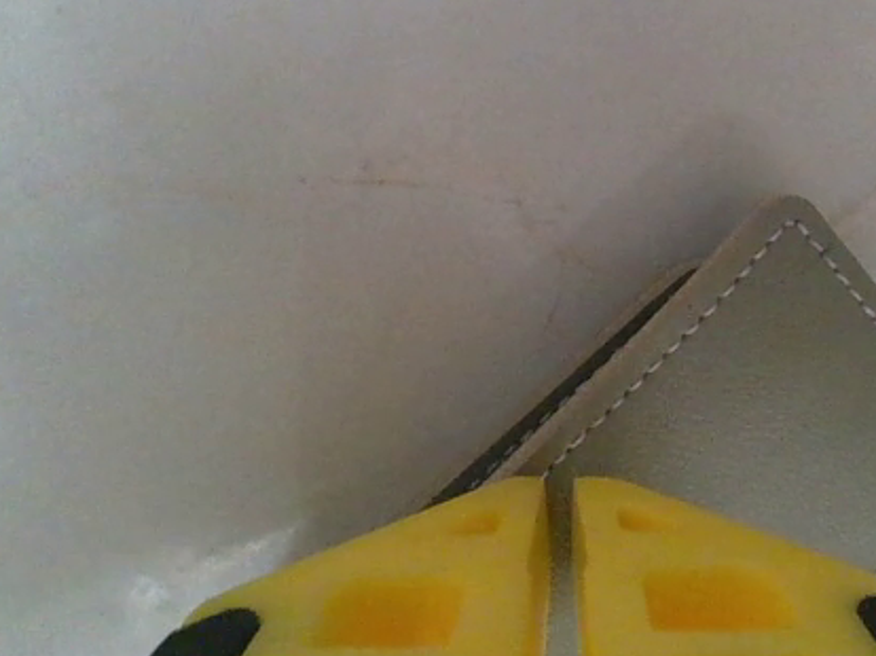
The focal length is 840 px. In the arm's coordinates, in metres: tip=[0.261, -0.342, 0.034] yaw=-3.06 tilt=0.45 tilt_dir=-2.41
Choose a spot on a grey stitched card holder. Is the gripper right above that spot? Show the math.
Grey stitched card holder: pixel (777, 401)
Spot straight below the gripper: (519, 463)
Gap right in the image ~ 0.028 m
Gap up in the image ~ 0.010 m
Image right, in the arm's axes = (cos(yaw), sin(yaw)) = (cos(-3.06), sin(-3.06)) = (-0.997, -0.082)
Image up, in the arm's axes = (-sin(yaw), cos(yaw)) = (0.082, -0.997)
Move = gap right * image right + gap up * image up = 0.028 * (-0.997, -0.082) + 0.010 * (0.082, -0.997) = (-0.027, -0.012) m
Goal = tip + move = (0.261, -0.342) + (-0.027, -0.012) = (0.234, -0.354) m
Length of the move = sqrt((-0.027)**2 + (-0.012)**2) = 0.030 m
Lined up (within 0.02 m)? 0.030 >= 0.02, so no
